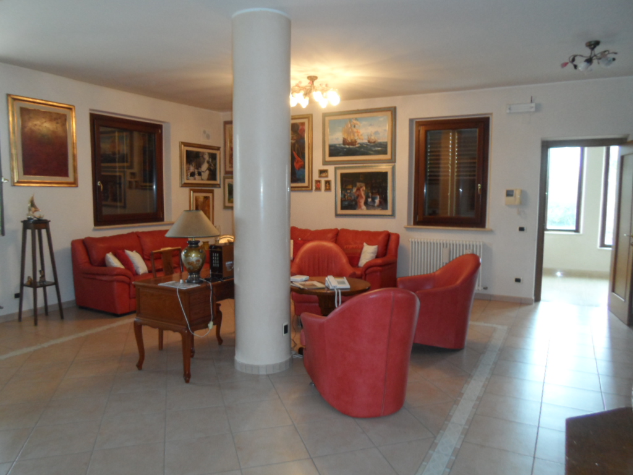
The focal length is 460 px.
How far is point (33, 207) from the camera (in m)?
5.24
